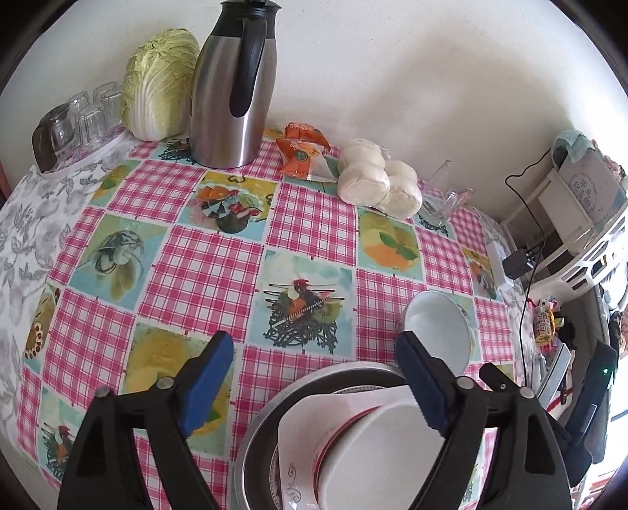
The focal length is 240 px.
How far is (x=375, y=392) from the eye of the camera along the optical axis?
209 millimetres

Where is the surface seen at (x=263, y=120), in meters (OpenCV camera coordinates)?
(-0.079, -0.241, 0.329)

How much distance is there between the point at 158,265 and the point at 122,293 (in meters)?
0.056

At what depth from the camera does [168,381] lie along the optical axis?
0.068m

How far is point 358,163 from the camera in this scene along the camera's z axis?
336mm

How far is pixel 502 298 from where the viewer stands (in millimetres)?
408

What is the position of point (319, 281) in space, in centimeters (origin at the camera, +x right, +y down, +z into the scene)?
(0.8, 1.4, 29.5)

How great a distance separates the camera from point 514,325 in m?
0.382

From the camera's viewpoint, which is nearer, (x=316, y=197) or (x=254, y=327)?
(x=254, y=327)

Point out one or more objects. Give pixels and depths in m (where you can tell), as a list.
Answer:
- square plate [302,424]: 0.176 m
- napa cabbage [157,82]
- metal basin [259,443]: 0.160 m
- bench [204,275]: 0.253 m

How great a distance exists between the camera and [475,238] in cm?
47.9

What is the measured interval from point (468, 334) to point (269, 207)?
320 millimetres

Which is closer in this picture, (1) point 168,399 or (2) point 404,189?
(1) point 168,399

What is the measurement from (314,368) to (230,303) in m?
0.113

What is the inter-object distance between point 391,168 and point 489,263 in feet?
1.088

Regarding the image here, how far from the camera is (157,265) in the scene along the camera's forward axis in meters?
0.238

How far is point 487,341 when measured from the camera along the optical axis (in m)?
0.335
